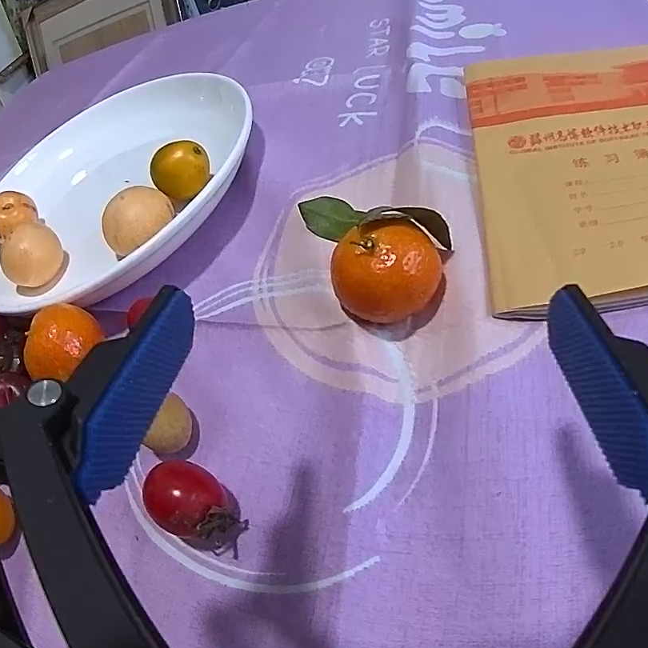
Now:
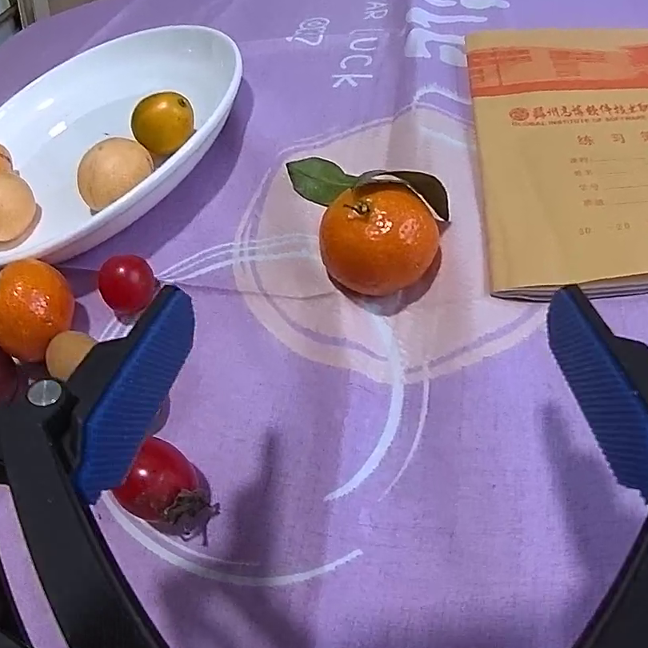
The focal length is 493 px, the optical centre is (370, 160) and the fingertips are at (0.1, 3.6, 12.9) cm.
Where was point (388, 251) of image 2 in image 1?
[393, 282]
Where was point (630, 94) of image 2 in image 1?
[623, 112]
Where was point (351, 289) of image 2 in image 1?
[363, 318]
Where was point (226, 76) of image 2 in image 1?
[237, 121]
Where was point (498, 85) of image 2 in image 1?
[496, 114]
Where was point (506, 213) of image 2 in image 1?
[504, 239]
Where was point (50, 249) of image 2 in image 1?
[79, 293]
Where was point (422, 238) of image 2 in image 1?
[425, 268]
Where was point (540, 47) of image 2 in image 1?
[535, 74]
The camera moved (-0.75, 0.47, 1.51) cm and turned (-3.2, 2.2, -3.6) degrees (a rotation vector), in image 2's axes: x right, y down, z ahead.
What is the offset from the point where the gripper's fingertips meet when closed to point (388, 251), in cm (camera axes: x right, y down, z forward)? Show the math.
Match in image 1: (393, 282)
Lens distortion: small
Without the rotation = (393, 282) rotated by (3.2, -2.2, 3.6) degrees = (367, 254)
Parallax in x = 367 − 388 = -21 px
Pixels from centre = 367 − 370 = -3 px
Depth = (focal length × move right − pixels from centre × move ahead) ÷ parallax = (493 × (-0.75) − (-3) × 1.51) ÷ (-21) = (-369.75 − (-4.53)) ÷ (-21) = -365.22 ÷ (-21) = 17.4 cm
Right of the camera = (x − centre x) × depth ÷ focal length = (388 − 370) × 17.4 ÷ 493 = 0.6 cm
Down from the camera = (y − centre y) × depth ÷ focal length = (251 − 160) × 17.4 ÷ 493 = 3.2 cm
Offset = (right, down, depth) − fingertips = (0.6, 3.2, 17.4) − (0.1, 3.6, 12.9) = (0.5, -0.4, 4.5) cm
Between the fingers? no
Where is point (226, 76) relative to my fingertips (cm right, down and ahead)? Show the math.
Match in image 1: (237, 121)
Lens distortion: small
Without the rotation = (237, 121) rotated by (3.2, -2.2, 3.6) degrees = (219, 84)
Parallax in y = 84 − 76 = 8 px, too small to triangulate
Depth by eye ≈ 30.9 cm
Right of the camera ≈ -9.4 cm
Down from the camera ≈ -5.5 cm
Offset = (right, down, depth) − fingertips = (-9.4, -5.5, 30.9) − (0.1, 3.6, 12.9) = (-9.5, -9.1, 18.0) cm
Between the fingers? no
